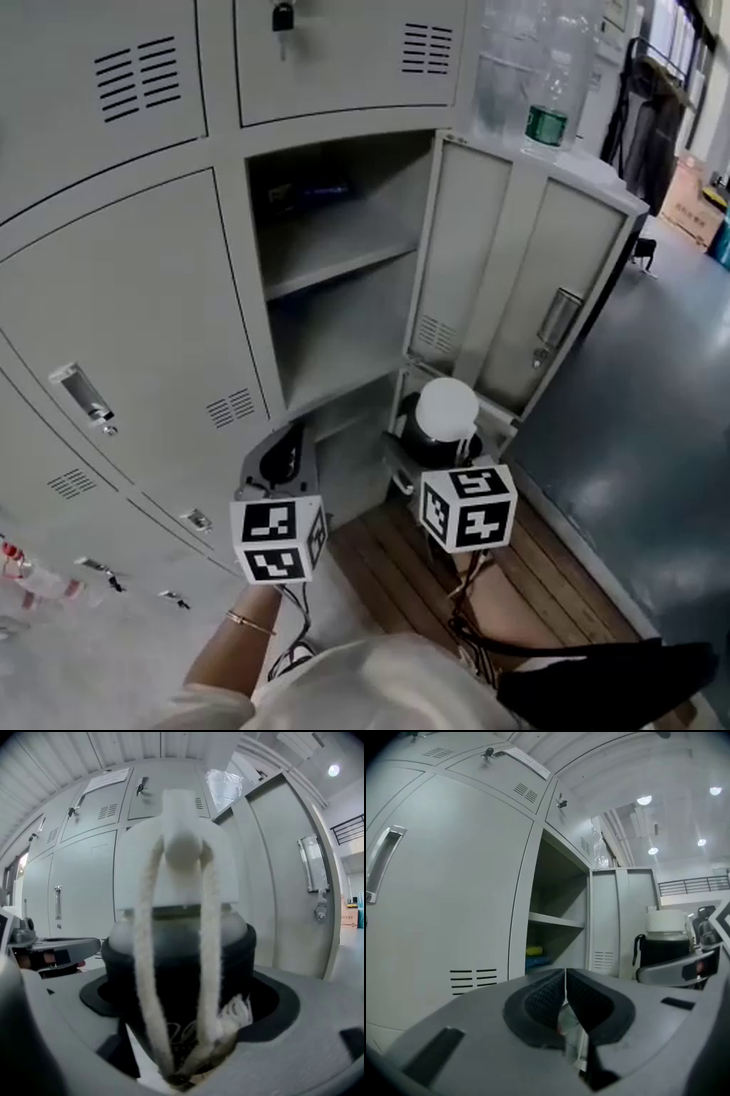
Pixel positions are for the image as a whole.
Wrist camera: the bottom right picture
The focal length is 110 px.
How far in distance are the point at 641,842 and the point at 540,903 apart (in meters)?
5.510

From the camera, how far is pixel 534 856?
213mm

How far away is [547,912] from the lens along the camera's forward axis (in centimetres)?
62.2

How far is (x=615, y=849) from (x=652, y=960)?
536.3 cm

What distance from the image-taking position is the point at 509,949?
168 mm

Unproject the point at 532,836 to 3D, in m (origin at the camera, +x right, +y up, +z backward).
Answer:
(-0.040, 0.174, -0.211)

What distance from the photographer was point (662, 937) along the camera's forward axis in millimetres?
106

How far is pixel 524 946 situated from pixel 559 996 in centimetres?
11.0

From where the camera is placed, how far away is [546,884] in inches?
24.67

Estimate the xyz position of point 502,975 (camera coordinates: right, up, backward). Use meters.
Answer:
(-0.074, -0.096, -0.152)

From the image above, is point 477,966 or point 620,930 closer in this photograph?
point 477,966

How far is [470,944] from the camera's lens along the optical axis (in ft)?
0.431

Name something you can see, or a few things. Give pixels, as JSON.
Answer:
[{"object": "cup", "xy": [666, 942]}]

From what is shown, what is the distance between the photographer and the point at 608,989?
5.6 cm

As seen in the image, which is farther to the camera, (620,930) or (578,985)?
(620,930)

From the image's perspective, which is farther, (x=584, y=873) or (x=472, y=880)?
(x=584, y=873)

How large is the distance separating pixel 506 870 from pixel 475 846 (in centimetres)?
6.3

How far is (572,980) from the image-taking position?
9.1cm
